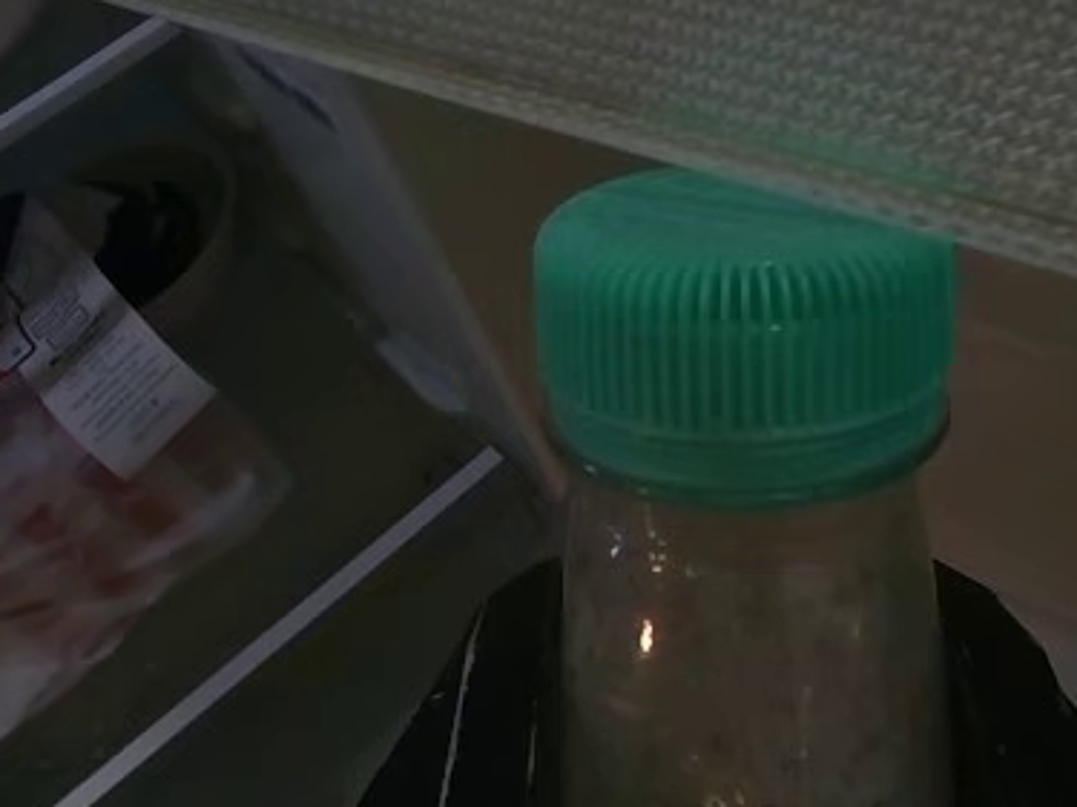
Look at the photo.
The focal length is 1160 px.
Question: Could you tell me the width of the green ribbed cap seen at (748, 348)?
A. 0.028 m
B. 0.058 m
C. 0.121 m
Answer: A. 0.028 m

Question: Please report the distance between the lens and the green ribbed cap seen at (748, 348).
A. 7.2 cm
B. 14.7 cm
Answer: A. 7.2 cm

